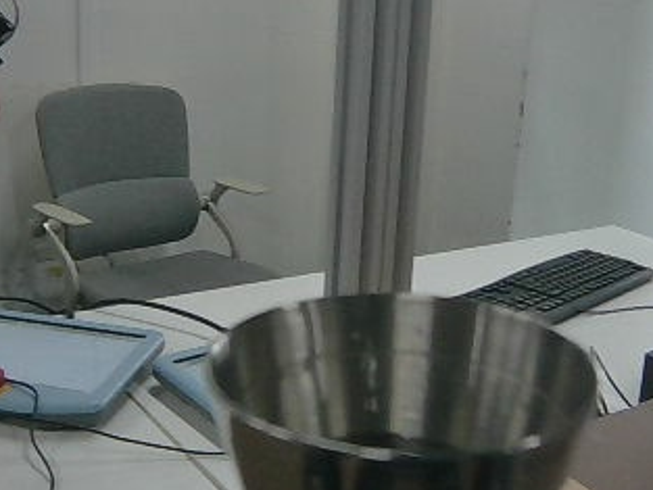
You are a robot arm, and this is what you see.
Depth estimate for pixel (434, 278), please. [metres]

I'd say 1.581 m.

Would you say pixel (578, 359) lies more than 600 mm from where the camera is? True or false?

False.

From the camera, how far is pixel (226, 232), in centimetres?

Its depth is about 263.7 cm.

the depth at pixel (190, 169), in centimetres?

I'd say 281.5 cm.

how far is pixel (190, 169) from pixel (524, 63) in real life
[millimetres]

approx 992 mm

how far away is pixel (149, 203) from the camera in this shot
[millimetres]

About 2491 mm.

